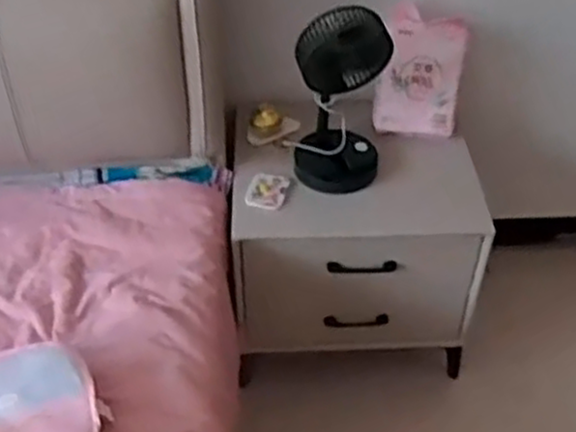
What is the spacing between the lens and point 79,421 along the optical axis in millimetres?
987

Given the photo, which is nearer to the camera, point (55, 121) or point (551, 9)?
point (55, 121)

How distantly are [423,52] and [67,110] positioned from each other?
66.0cm

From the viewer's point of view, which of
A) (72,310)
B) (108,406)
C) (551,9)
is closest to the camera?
(108,406)

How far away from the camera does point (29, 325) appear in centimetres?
116.5

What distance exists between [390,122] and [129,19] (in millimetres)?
525

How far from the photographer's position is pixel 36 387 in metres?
1.027

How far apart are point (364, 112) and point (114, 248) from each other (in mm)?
551

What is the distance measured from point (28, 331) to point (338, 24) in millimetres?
682

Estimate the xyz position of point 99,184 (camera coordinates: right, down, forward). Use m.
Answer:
(-0.341, -0.058, 1.373)

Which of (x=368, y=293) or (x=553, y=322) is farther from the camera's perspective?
(x=553, y=322)

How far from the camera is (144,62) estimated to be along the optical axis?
133.6cm

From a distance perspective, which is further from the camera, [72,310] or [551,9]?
[551,9]

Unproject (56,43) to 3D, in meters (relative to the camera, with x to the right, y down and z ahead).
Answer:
(-0.382, -0.286, 1.259)

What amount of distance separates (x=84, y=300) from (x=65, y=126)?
0.323 metres

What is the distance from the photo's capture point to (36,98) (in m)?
1.274

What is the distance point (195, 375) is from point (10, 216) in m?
0.477

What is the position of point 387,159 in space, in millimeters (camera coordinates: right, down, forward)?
(190, -107, 1428)

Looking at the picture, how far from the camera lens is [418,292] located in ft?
4.657

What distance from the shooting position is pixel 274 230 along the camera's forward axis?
1.336 metres

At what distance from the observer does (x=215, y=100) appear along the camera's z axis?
4.344 feet

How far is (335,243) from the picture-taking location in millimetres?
1349

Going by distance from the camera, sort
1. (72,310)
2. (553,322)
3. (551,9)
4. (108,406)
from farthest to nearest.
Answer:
(551,9) → (553,322) → (72,310) → (108,406)
